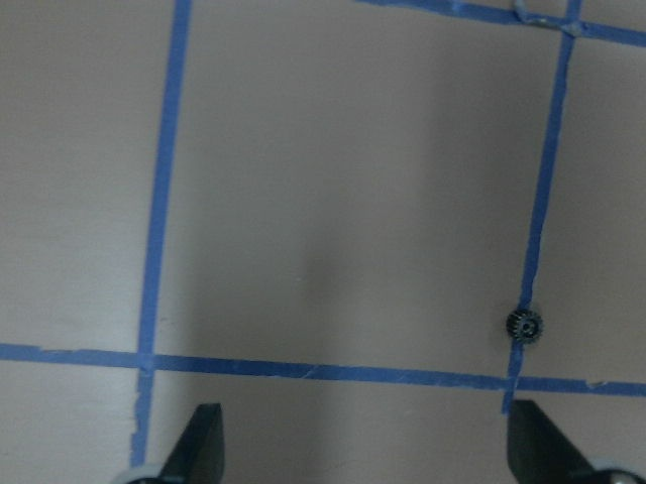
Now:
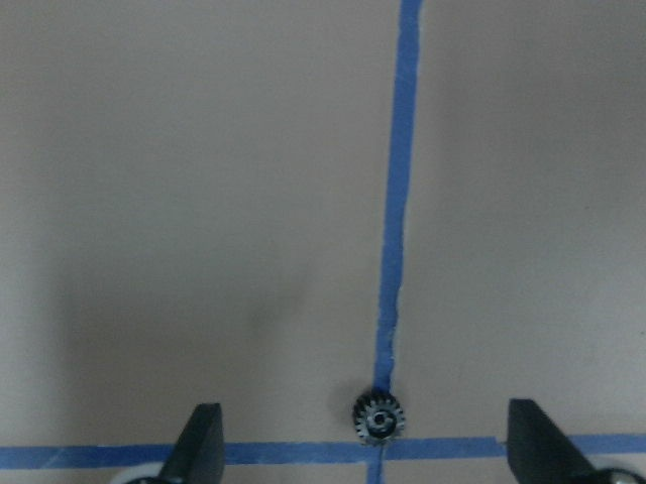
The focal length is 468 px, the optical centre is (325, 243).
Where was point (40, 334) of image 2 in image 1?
[250, 302]
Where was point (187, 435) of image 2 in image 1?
on the gripper
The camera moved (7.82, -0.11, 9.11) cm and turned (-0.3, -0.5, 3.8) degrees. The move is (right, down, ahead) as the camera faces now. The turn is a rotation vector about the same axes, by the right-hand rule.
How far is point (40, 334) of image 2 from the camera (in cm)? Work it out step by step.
In image 1: (250, 302)
Lens distortion: small
Without the rotation = (250, 302) rotated by (0.3, 0.5, -3.8) degrees = (258, 304)
Shift in x = 258 - 40 = 218 px
Pixels from centre = 258 - 325 = -67 px
Depth = (focal length · move right - pixels from centre · move ahead) / shift = (468 · 7.82 - (-67) · 9.11) / 218 = (3659.76 - (-610.37)) / 218 = 4270.13 / 218 = 19.6 cm
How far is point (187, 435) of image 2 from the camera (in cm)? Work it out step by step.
In image 1: it moves with the camera, so can't triangulate
Estimated depth ≈ 12.5 cm
